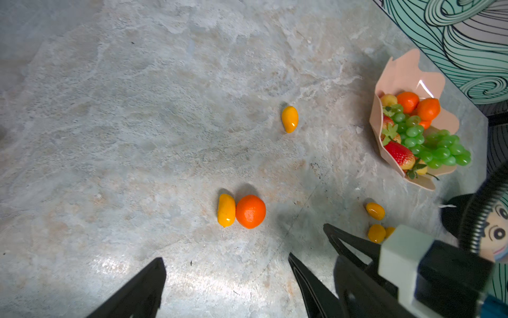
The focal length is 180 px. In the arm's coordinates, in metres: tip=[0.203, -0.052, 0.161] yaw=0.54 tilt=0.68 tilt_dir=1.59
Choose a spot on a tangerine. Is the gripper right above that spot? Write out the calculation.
Tangerine: pixel (251, 208)
Where the gripper would land: (206, 215)
Error right in the image ~ 0.053 m
Error up in the image ~ 0.010 m
Image right, in the arm's axes = (cos(yaw), sin(yaw)) = (cos(0.54), sin(0.54)) = (0.858, 0.514)
Image up, in the arm's axes = (-sin(yaw), cos(yaw)) = (-0.514, 0.858)
Move = error right * image right + error up * image up = 0.053 * (0.858, 0.514) + 0.010 * (-0.514, 0.858) = (0.040, 0.036) m
New position = tip + move = (0.203, -0.052) + (0.040, 0.036) = (0.243, -0.016) m
Length of the move = sqrt(0.040**2 + 0.036**2) = 0.054 m
Lined up (within 0.02 m)? 0.054 >= 0.02, so no
